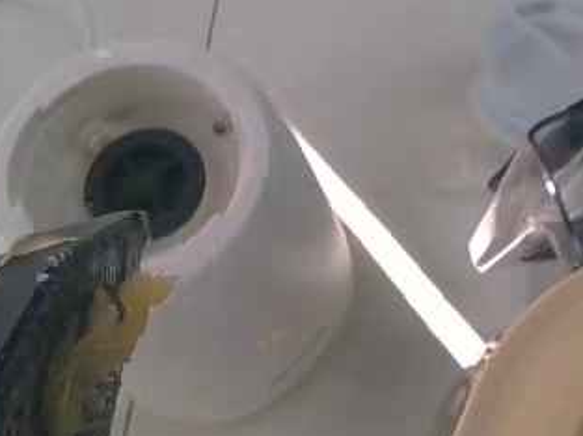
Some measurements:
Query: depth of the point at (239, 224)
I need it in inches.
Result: approx. 10.0 inches
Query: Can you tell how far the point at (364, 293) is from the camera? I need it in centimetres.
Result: approx. 38.9 centimetres
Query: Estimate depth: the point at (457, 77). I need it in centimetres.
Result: approx. 42.6 centimetres
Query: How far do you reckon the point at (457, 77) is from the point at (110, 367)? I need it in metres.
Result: approx. 0.371 metres
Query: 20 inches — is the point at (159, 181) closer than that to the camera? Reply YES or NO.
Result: YES
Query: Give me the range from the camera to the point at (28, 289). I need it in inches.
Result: approx. 2.9 inches
